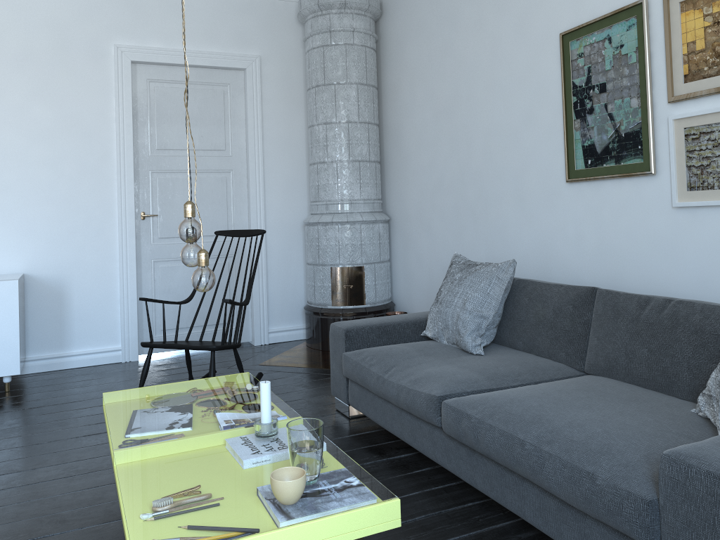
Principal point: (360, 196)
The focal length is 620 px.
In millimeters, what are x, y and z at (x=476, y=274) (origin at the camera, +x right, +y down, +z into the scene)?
(599, 404, 3189)

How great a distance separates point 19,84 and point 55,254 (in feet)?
4.20

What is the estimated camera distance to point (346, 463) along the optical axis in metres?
10.4

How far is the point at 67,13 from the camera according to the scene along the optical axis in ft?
15.5

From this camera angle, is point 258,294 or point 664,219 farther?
point 258,294

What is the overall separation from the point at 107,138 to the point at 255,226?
136 centimetres

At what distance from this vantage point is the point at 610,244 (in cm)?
311

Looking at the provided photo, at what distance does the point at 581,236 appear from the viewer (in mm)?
3283

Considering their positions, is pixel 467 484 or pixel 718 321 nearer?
pixel 718 321

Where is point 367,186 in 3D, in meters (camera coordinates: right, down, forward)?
(0.06, -0.08, 5.03)

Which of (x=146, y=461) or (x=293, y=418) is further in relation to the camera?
(x=293, y=418)

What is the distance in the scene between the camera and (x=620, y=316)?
8.41 feet

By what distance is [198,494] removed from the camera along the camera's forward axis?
880 cm

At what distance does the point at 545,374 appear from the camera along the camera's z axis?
267 cm

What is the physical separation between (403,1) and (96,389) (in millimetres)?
3614

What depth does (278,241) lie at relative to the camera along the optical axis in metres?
5.36

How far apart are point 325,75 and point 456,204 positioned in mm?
1567

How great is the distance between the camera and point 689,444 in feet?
5.05

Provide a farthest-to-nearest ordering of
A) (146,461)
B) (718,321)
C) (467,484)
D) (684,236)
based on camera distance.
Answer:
(146,461)
(684,236)
(467,484)
(718,321)

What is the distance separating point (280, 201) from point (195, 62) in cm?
135

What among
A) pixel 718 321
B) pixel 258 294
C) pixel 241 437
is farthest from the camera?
pixel 241 437

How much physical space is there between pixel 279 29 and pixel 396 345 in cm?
327

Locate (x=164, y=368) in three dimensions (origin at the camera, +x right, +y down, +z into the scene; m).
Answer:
(-1.44, 1.26, 4.54)
